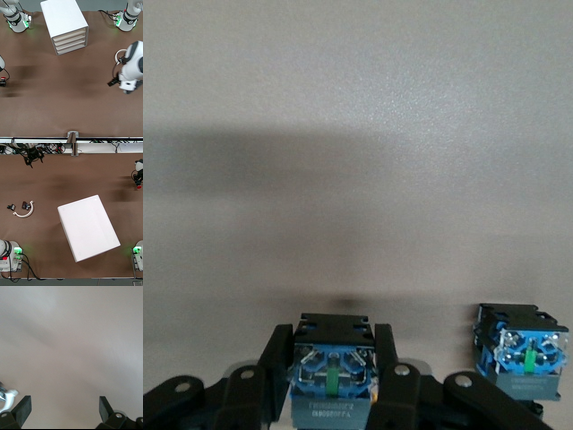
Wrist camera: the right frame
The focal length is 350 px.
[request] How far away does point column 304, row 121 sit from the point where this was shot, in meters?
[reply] 0.160m
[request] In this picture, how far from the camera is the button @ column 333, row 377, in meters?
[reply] 0.144m
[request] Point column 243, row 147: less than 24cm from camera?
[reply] yes
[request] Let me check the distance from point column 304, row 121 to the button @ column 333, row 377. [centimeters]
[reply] 11.4cm
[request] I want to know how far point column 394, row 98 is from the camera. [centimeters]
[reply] 16.1cm
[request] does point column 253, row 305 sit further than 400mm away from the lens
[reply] no
